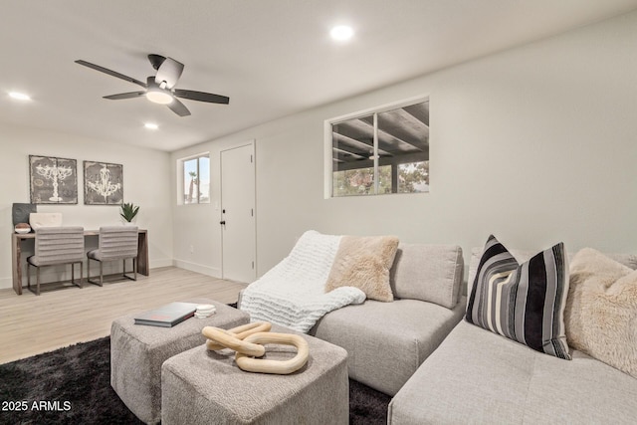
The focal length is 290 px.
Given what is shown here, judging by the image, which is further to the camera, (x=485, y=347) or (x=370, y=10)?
(x=370, y=10)

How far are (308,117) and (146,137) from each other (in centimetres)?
290

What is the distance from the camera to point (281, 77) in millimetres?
2605

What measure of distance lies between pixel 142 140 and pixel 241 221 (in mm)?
2303

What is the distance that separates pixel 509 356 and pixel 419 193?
1570mm

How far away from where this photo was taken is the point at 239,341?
1142 mm

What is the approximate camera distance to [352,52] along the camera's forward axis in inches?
86.4

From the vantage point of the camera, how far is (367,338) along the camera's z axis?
1.62 metres

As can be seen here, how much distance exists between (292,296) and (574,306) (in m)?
1.57

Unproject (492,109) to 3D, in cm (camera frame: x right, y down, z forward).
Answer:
(131, -77, 221)

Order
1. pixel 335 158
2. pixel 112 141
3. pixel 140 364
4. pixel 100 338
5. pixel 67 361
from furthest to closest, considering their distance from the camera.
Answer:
pixel 112 141 > pixel 335 158 > pixel 100 338 > pixel 67 361 > pixel 140 364

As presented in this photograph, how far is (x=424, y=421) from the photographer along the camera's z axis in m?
0.90

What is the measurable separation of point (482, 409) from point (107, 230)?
473cm

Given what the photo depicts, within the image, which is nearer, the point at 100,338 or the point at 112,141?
the point at 100,338

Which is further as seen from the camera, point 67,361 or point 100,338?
point 100,338

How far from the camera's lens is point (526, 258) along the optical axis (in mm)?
1804

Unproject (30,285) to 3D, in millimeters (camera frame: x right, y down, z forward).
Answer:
(-4100, 1034, 4160)

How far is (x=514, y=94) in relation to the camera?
2.12 m

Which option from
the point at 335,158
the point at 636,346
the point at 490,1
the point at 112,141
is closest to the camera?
the point at 636,346

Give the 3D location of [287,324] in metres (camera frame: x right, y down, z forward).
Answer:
(-0.21, 0.76, 1.97)

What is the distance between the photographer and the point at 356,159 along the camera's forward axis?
10.3 ft

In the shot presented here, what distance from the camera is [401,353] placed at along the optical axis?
58.7 inches

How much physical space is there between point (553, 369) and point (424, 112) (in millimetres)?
2149
